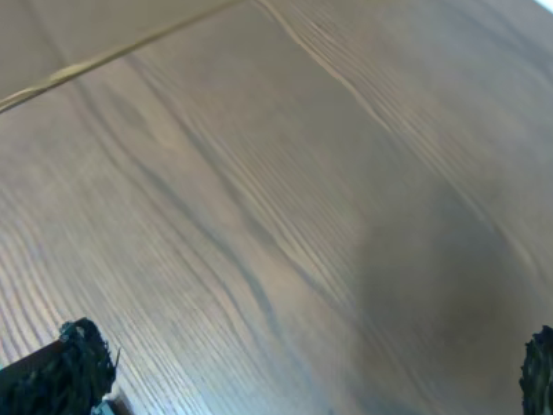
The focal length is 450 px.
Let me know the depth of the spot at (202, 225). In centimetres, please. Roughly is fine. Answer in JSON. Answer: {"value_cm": 47}
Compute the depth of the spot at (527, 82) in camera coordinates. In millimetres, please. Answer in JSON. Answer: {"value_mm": 548}
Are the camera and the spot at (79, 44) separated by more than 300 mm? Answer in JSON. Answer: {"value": true}
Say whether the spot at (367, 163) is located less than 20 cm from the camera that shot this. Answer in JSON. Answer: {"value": false}
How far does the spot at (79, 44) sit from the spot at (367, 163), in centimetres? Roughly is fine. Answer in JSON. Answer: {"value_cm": 36}
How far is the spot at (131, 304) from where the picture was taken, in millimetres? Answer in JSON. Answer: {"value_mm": 431}
